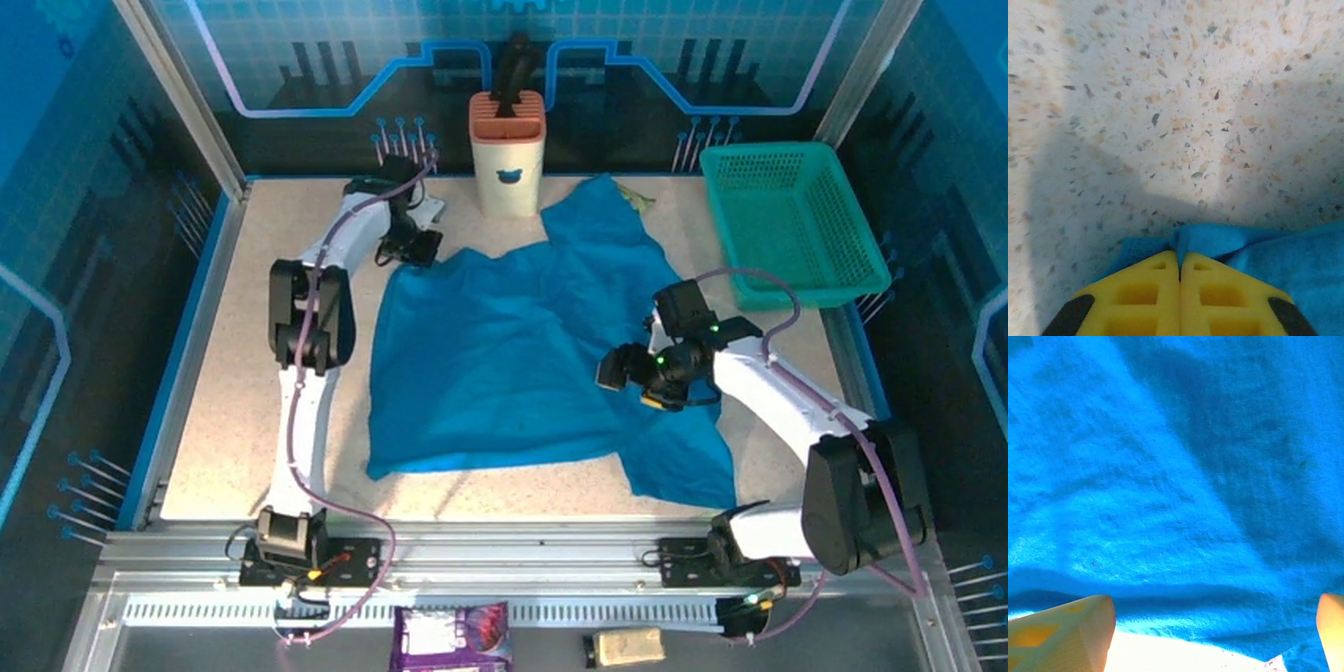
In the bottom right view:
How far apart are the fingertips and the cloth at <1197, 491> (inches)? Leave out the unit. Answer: 3.1
